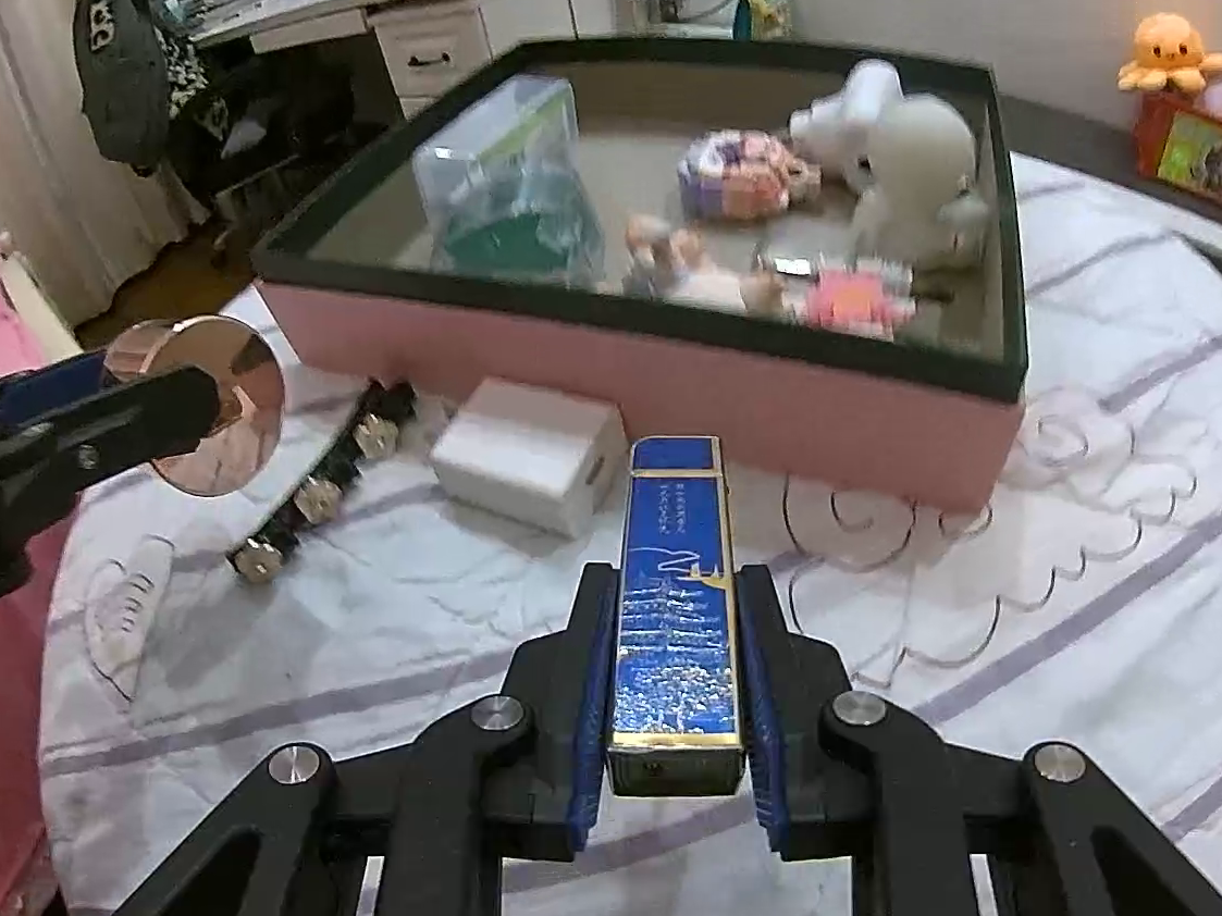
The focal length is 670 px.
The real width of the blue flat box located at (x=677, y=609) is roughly 1.7 cm.
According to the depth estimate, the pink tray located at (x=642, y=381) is 19.1 cm from the camera.
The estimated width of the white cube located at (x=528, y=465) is 5.4 cm.
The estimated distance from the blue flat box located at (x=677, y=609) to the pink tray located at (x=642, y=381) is 10.4 cm.
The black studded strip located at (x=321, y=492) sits 20.1 cm from the camera.
